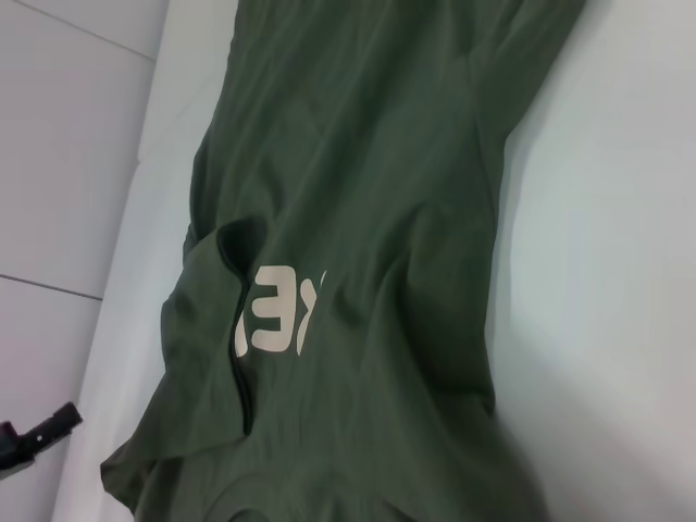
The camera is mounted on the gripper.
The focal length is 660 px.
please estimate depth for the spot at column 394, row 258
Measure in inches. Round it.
Approx. 12 inches.

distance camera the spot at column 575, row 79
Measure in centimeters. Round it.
Approx. 26 centimeters.

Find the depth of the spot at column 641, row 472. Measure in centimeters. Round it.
Approx. 20 centimeters.

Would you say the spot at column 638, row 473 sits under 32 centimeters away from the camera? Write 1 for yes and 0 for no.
1

